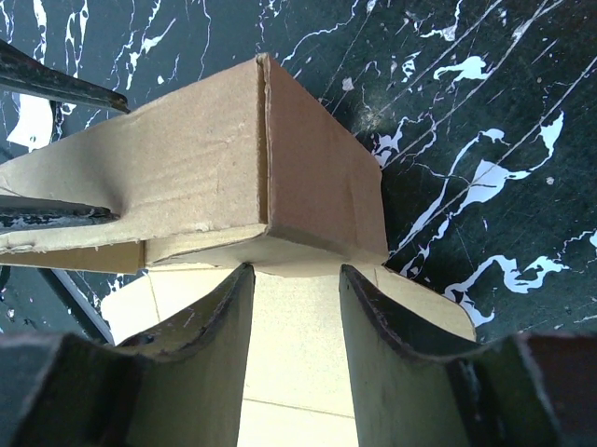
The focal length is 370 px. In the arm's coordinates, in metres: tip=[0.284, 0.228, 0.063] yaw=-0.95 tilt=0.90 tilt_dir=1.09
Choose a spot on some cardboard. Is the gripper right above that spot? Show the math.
Cardboard: pixel (230, 171)
Going straight down, the gripper lands at: (308, 270)
Offset right in the picture ≈ 0.004 m
Offset up in the picture ≈ 0.039 m
Picture right, in the arm's axes = (cos(yaw), sin(yaw)) = (cos(-0.95), sin(-0.95)) = (0.582, -0.813)
Picture up, in the arm's axes = (-sin(yaw), cos(yaw)) = (0.813, 0.582)
Move = offset right × picture right + offset up × picture up = 0.004 × (0.582, -0.813) + 0.039 × (0.813, 0.582) = (0.034, 0.019) m
Target = tip + move = (0.284, 0.228) + (0.034, 0.019) = (0.318, 0.247) m
Distance to move = √(0.034² + 0.019²) = 0.039 m
Lined up (within 0.02 m)? 0.039 ≥ 0.02, so no
